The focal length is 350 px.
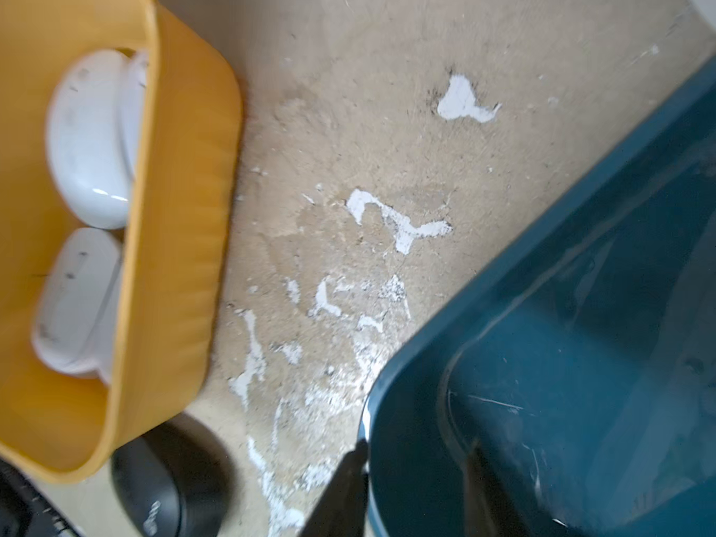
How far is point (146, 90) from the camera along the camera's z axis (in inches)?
6.66

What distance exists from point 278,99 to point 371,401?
6.95 inches

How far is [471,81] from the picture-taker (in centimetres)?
17.2

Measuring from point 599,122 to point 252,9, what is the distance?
209mm

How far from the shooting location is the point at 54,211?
287 mm

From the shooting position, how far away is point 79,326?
10.03 inches

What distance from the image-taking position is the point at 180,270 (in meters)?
0.205

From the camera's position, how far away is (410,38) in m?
0.186

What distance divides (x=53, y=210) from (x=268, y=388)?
0.655ft

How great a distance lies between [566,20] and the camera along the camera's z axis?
15.2cm

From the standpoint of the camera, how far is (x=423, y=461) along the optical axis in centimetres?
15.3

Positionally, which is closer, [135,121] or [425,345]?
[425,345]

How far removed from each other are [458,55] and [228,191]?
0.150 metres

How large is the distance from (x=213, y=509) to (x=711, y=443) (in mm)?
265

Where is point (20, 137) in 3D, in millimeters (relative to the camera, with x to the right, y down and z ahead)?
(-214, -79, 265)

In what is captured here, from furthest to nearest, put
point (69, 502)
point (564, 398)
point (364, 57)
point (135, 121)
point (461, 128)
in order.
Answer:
point (69, 502), point (135, 121), point (364, 57), point (461, 128), point (564, 398)

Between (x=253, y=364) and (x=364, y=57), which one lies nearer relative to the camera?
(x=364, y=57)

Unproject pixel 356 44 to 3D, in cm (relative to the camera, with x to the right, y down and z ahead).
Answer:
(0.1, -11.6, 19.9)

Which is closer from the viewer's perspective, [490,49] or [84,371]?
[490,49]

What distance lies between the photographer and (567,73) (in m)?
0.152

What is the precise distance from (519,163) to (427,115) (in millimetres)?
54

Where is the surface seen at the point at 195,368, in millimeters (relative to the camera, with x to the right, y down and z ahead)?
(-97, 57, 234)

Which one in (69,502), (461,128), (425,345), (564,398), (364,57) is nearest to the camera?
(425,345)
